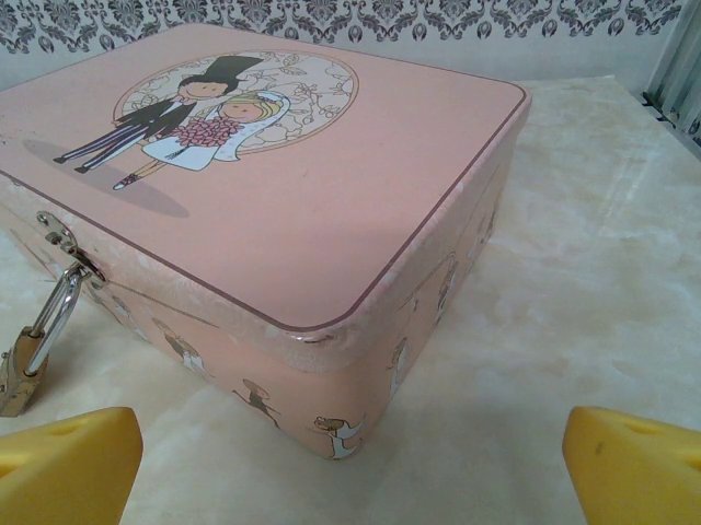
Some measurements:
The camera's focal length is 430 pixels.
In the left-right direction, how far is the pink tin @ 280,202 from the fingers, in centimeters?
The side-to-side move that centers the gripper on the pink tin @ 280,202 is 2.5 cm left.
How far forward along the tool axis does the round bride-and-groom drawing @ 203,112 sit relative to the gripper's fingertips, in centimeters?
The remaining forward travel before the fingers are even with the round bride-and-groom drawing @ 203,112 is 14.3 cm.
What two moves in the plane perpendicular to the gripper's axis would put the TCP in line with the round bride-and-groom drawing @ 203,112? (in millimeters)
Aligning the claw with the round bride-and-groom drawing @ 203,112 in the gripper's frame takes 69 mm left and 51 mm up.
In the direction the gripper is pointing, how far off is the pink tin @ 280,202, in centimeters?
Only counting the approach direction, the pink tin @ 280,202 is forward of the fingertip plane by 7.7 cm.
